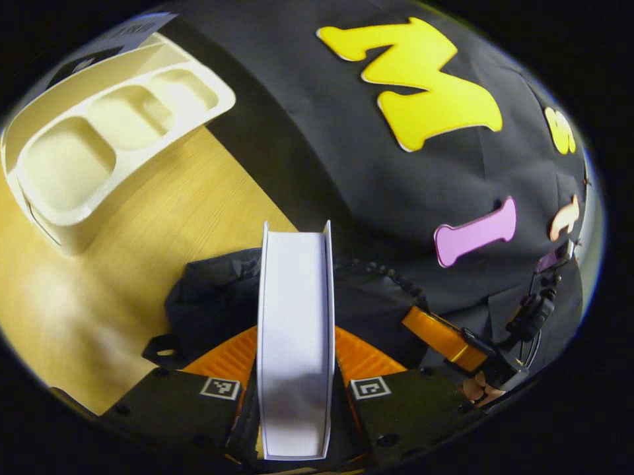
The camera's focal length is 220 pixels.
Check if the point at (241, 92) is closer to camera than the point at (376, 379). no
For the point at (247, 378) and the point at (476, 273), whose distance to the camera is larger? the point at (476, 273)
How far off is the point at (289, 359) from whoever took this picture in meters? 0.089 m
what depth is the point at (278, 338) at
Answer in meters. 0.094 m
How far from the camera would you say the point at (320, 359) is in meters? 0.091 m
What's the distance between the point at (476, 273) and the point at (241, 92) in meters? 0.826 m
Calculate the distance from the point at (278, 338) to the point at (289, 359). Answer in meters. 0.014 m
